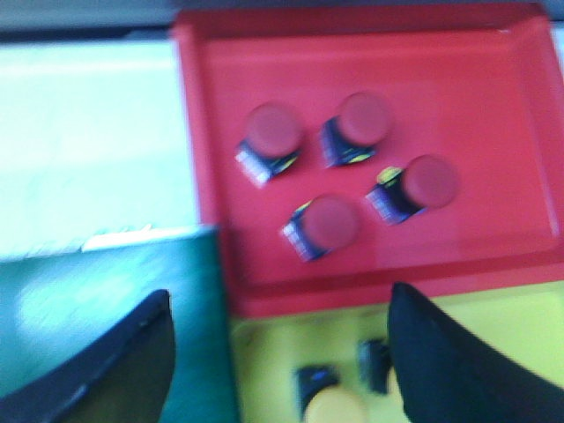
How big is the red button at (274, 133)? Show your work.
True span ≈ 3.7 cm
Opposite edges: (274, 102), (274, 158)
Apparent span = 158 - 102 = 56 px
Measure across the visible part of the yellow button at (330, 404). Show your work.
True span ≈ 3.4 cm
Opposite edges: (308, 404), (364, 404)
Apparent span = 364 - 308 = 56 px
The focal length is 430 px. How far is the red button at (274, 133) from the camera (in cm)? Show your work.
Depth = focal length × true span / apparent span = 430 × 3.7 / 56 = 28.4 cm
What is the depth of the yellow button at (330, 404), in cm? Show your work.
Depth = focal length × true span / apparent span = 430 × 3.4 / 56 = 26.1 cm
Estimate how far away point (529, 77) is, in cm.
40.4
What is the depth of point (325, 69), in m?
0.385
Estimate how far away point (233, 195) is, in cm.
35.4
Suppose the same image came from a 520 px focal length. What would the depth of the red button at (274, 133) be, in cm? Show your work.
Depth = focal length × true span / apparent span = 520 × 3.7 / 56 = 34.4 cm
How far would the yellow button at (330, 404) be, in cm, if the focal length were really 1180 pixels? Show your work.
Depth = focal length × true span / apparent span = 1180 × 3.4 / 56 = 71.6 cm
